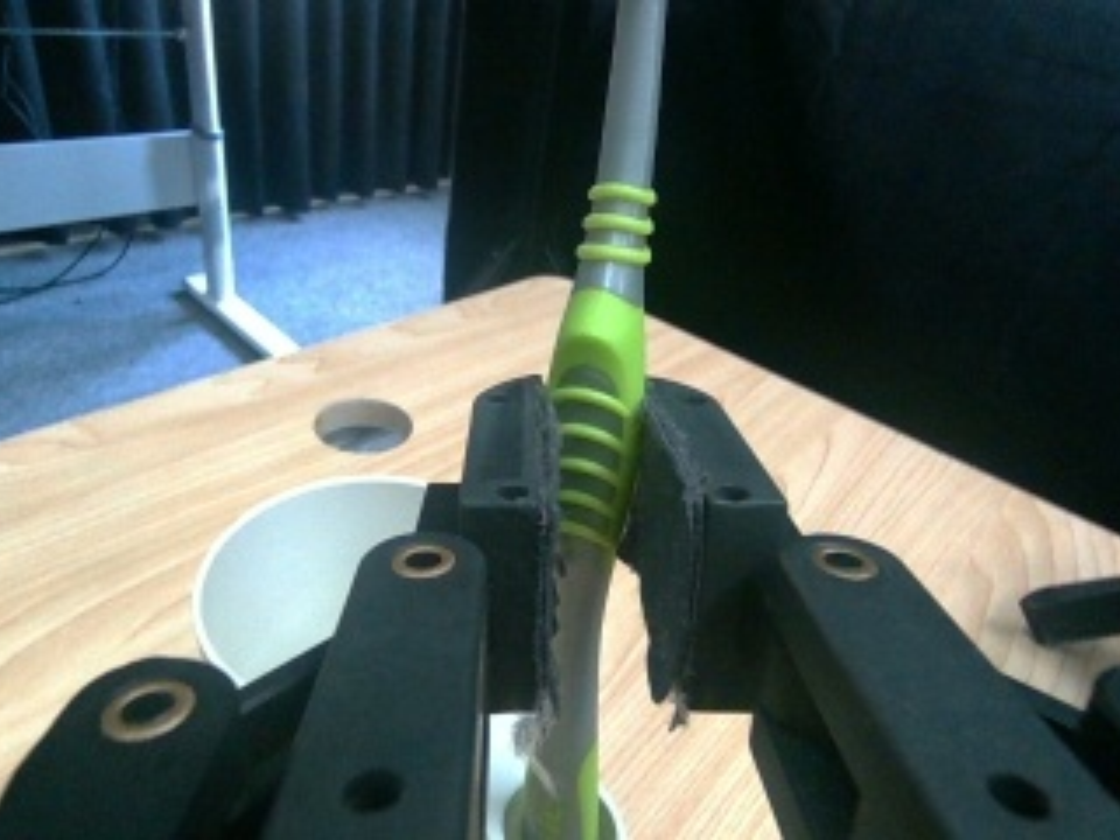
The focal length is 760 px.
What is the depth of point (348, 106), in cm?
235.7
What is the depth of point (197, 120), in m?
1.489
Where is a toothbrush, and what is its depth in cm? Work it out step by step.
Location: (596, 372)
Opposite edges: (562, 417), (638, 422)
Span in the image = sqrt((638 - 562)^2 + (422 - 417)^2) = 76 px
True span ≈ 1.0 cm
Distance = focal length * true span / span in the image = 760 * 1.0 / 76 = 10.0 cm
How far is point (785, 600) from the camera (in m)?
0.070
